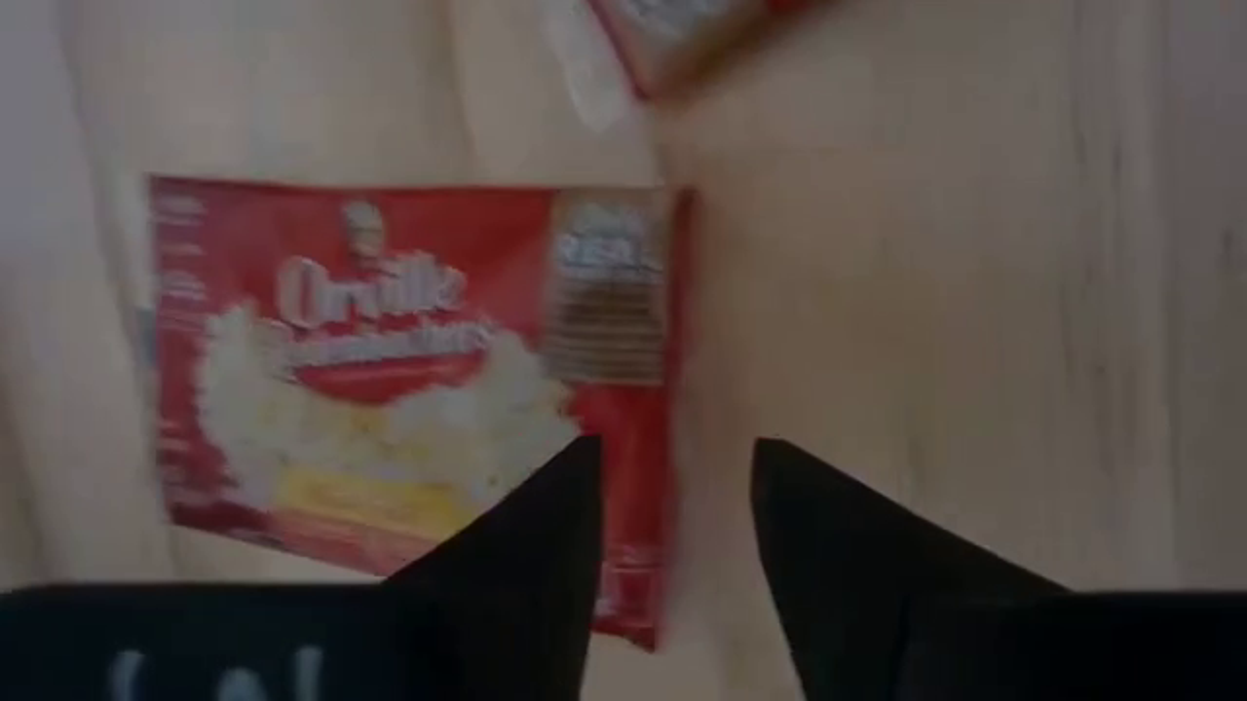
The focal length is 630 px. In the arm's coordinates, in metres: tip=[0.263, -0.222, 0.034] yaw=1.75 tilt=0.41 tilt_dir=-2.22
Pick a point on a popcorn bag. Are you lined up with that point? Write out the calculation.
Popcorn bag: pixel (412, 392)
Where the gripper would land: (721, 428)
Offset right in the image ≈ -0.074 m
Offset up in the image ≈ 0.007 m
Image right, in the arm's axes = (cos(yaw), sin(yaw)) = (cos(1.75), sin(1.75)) = (-0.178, 0.984)
Image up, in the arm's axes = (-sin(yaw), cos(yaw)) = (-0.984, -0.178)
Move = offset right · image right + offset up · image up = -0.074 · (-0.178, 0.984) + 0.007 · (-0.984, -0.178) = (0.006, -0.074) m
New position = tip + move = (0.263, -0.222) + (0.006, -0.074) = (0.269, -0.296) m
Length of the move = √(0.006² + (-0.074)²) = 0.074 m
Lined up (within 0.02 m)? 0.074 ≥ 0.02, so no
